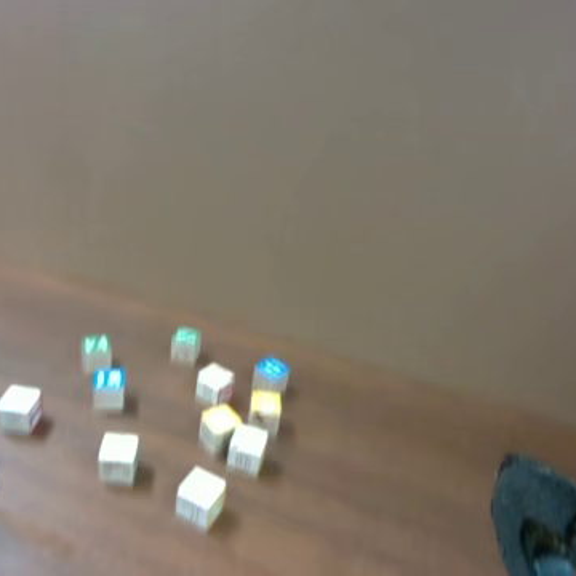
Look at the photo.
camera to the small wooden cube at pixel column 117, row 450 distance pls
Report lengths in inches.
17.5 in

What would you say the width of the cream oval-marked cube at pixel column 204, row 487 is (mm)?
38 mm

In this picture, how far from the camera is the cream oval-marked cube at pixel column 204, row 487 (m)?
0.420 m

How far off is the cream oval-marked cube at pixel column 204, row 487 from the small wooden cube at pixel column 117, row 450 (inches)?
3.3 in

